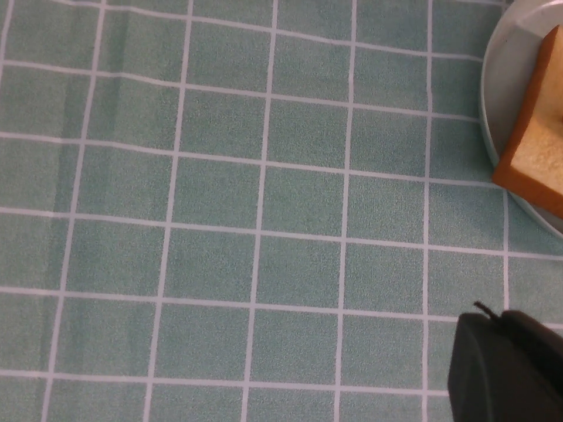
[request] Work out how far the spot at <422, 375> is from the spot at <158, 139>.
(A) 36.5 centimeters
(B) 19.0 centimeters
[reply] B
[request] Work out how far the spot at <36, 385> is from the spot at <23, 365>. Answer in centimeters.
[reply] 1.1 centimeters
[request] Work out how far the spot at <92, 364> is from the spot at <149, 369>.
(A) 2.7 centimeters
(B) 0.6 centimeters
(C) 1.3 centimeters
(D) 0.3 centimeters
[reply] A
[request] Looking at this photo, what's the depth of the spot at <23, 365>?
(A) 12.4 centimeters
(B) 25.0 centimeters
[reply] B
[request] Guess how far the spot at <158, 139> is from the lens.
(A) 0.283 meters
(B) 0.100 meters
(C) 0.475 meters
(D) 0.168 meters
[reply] A
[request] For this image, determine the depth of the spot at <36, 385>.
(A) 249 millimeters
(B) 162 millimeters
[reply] A
